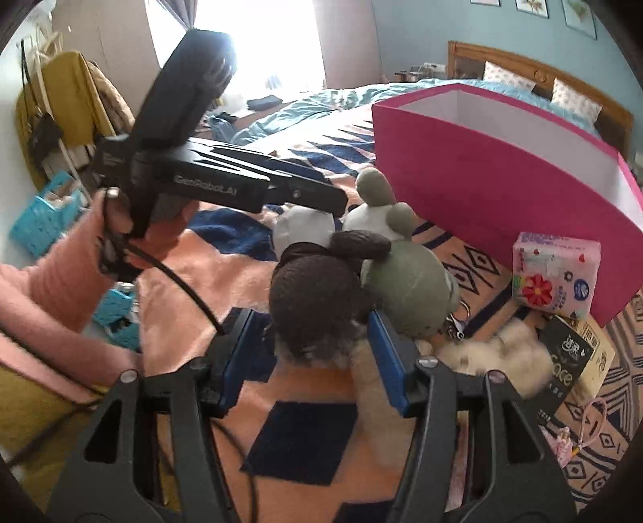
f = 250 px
<question>Has the surface at <432, 143> got more than 8cm of space between it and the camera?</question>
<answer>Yes.</answer>
<question>The surface at <325, 206> — depth?</question>
<answer>Around 15.6cm.</answer>
<question>What's nearer the camera in this picture, the surface at <390, 249> or the surface at <477, 191>?</question>
<answer>The surface at <390, 249>.</answer>
